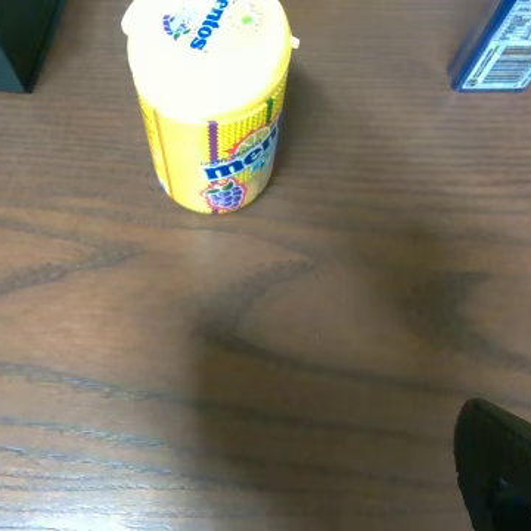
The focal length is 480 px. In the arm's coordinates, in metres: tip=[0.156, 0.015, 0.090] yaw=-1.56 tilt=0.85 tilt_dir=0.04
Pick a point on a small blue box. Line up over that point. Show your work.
Small blue box: at (515, 42)
Spot straight below the gripper: (222, 458)
Offset right in the image ≈ 0.137 m
Offset up in the image ≈ 0.179 m
Image right, in the arm's axes = (cos(yaw), sin(yaw)) = (cos(-1.56), sin(-1.56)) = (0.011, -1.000)
Image up, in the arm's axes = (-sin(yaw), cos(yaw)) = (1.000, 0.011)
Move = offset right × image right + offset up × image up = 0.137 × (0.011, -1.000) + 0.179 × (1.000, 0.011) = (0.181, -0.135) m
Target = tip + move = (0.156, 0.015) + (0.181, -0.135) = (0.337, -0.120) m
Distance to move = √(0.181² + (-0.135)²) = 0.226 m
Lined up to begin with (within 0.02 m)? 0.226 ≥ 0.02, so no
